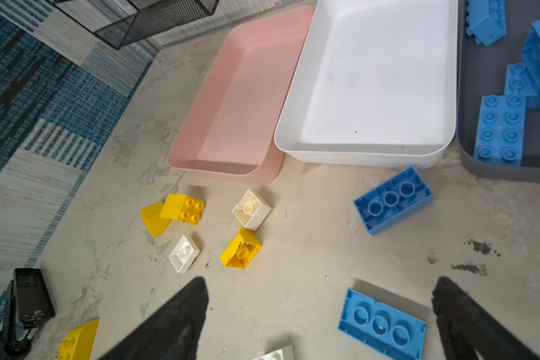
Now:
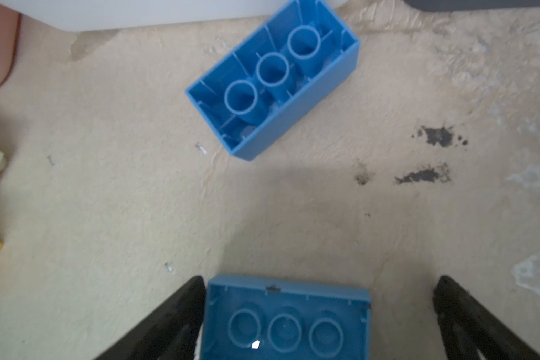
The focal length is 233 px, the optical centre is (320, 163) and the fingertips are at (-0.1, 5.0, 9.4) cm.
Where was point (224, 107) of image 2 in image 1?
[368, 211]
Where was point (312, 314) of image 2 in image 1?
[395, 320]
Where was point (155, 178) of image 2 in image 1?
[327, 233]
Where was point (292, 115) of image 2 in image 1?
[397, 219]
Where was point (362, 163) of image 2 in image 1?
[432, 251]
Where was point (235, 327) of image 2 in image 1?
[356, 314]
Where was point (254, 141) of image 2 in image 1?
[378, 228]
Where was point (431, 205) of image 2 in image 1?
[472, 286]
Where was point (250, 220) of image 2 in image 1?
[368, 266]
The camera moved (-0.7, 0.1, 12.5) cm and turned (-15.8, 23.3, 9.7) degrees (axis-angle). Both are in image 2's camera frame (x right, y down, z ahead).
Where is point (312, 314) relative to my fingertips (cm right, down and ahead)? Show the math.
Same point in image 1: (395, 320)
Lens distortion: small
With the camera's turn undone = (395, 320) rotated by (15.8, -23.3, -9.7) degrees = (311, 229)
Disparity in y = 229 − 314 = -85 px
Pixels from centre = 229 − 163 = 66 px
Depth = (focal length × move down − pixels from centre × move ahead) / disparity = (233 × 0.1 − 66 × 12.5) / (-85) = (23.3 − 825) / (-85) = -801.7 / (-85) = 9.4 cm
Right of the camera ≈ -0.4 cm
Down from the camera ≈ 5.7 cm
Offset = (right, down, depth) − fingertips = (-0.4, 5.7, 9.4) − (-0.1, 5.0, 9.4) = (-0.3, 0.7, 0.0) cm
Between the fingers? yes
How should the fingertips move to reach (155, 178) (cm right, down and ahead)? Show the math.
Same point in image 1: (327, 233)
Lens distortion: small
With the camera's turn undone = (327, 233) rotated by (15.8, -23.3, -9.7) degrees = (236, 175)
Disparity in x = 236 − 155 = 81 px
Pixels from centre = 236 − 320 = -84 px
Depth = (focal length × move right − pixels from centre × move ahead) / disparity = (233 × (-0.7) − (-84) × 12.5) / 81 = (-163.1 − (-1050)) / 81 = 886.9 / 81 = 10.9 cm
Right of the camera = (x − centre x) × depth / focal length = (155 − 320) × 10.9 / 233 = -7.7 cm
Down from the camera = (y − centre y) × depth / focal length = (178 − 163) × 10.9 / 233 = 0.7 cm
Offset = (right, down, depth) − fingertips = (-7.7, 0.7, 10.9) − (-0.1, 5.0, 9.4) = (-7.6, -4.3, 1.5) cm
Between the fingers? no
